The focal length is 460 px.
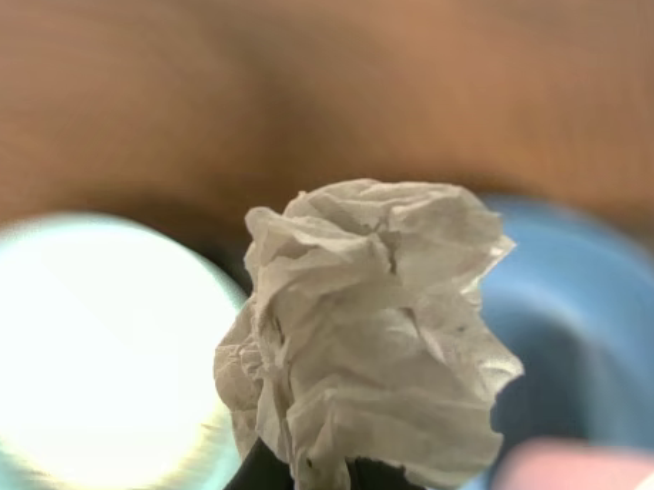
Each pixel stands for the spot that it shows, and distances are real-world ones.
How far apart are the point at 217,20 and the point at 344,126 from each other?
0.298 ft

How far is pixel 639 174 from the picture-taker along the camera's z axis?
0.28m

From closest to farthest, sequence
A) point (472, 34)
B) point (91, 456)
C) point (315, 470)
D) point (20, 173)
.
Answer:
point (315, 470) < point (91, 456) < point (20, 173) < point (472, 34)

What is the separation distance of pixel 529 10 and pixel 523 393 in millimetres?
229

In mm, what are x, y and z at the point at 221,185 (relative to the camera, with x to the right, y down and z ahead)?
(-53, -30, 233)

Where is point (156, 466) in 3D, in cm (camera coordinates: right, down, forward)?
(-6.9, 8.9, 18.4)

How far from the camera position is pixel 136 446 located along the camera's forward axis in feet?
0.61

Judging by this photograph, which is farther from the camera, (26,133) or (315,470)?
(26,133)

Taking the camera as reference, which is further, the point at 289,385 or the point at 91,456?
the point at 91,456

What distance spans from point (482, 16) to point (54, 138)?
0.823 ft

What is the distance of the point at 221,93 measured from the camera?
0.24m

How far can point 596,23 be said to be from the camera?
11.60 inches

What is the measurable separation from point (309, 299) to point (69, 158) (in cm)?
19.5

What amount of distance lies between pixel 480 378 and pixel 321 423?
32mm

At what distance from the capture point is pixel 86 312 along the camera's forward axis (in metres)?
0.20

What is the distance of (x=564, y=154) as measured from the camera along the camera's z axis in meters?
0.27

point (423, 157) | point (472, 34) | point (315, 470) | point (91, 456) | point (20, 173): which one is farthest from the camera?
point (472, 34)

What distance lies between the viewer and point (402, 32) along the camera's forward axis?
0.886 ft

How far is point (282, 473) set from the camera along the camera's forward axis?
6.0 centimetres

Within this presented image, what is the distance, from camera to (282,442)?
0.07 m

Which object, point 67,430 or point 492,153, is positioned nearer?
point 67,430

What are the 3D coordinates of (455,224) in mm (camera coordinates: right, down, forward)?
(24, -4, 86)
